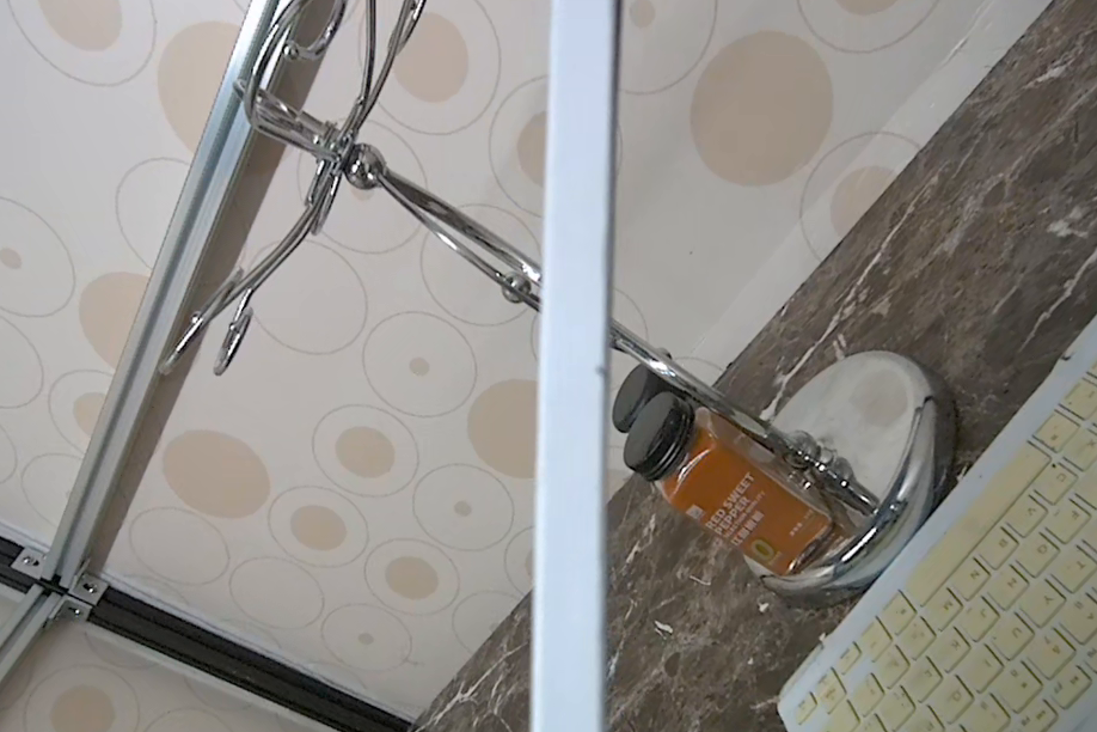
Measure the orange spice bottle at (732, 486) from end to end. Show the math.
True size ≈ 11.7 cm
Endpoints: (636, 416), (819, 550)
Size in pixels = √((819 − 636)² + (550 − 416)²) = 227 px
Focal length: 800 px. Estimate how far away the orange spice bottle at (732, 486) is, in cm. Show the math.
Depth = focal length × true size ÷ size in pixels = 800 × 11.7 ÷ 227 = 41.2 cm
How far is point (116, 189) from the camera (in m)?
0.65
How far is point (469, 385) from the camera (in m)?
0.74
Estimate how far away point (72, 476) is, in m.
0.81
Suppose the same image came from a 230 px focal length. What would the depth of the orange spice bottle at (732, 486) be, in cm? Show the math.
Depth = focal length × true size ÷ size in pixels = 230 × 11.7 ÷ 227 = 11.9 cm
